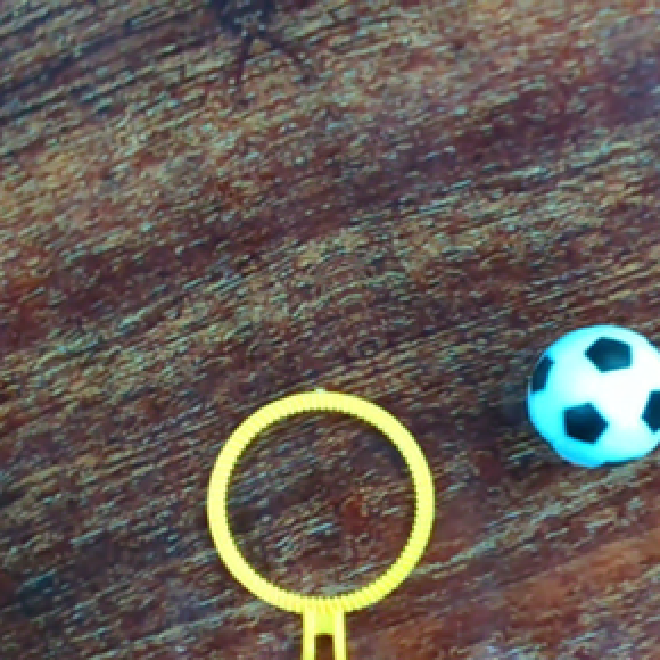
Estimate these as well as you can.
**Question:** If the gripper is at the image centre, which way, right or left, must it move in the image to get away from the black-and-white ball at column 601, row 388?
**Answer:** Left.

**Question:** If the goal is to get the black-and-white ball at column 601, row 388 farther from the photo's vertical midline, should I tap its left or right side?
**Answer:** Left.

